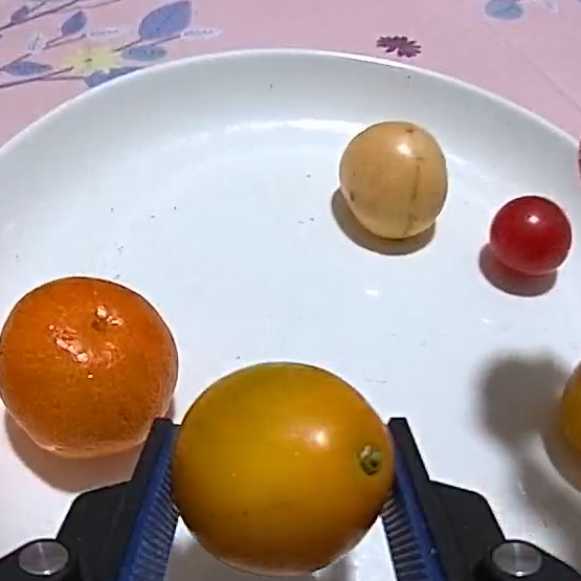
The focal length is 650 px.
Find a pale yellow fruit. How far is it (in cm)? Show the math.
Position in the image: (390, 179)
Opposite edges: (393, 119), (393, 243)
Size in pixels = 243 − 119 = 124 px
Real size ≈ 4.3 cm
Depth = focal length × real size ÷ size in pixels = 650 × 4.3 ÷ 124 = 22.5 cm
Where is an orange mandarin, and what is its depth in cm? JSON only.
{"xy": [85, 365], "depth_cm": 14.5}
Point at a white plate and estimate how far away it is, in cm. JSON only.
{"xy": [182, 177], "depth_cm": 24.5}
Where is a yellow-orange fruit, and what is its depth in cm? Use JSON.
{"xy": [282, 467], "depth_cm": 9.7}
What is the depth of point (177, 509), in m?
0.107
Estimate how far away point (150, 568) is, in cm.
8.8
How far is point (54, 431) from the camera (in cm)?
14.7
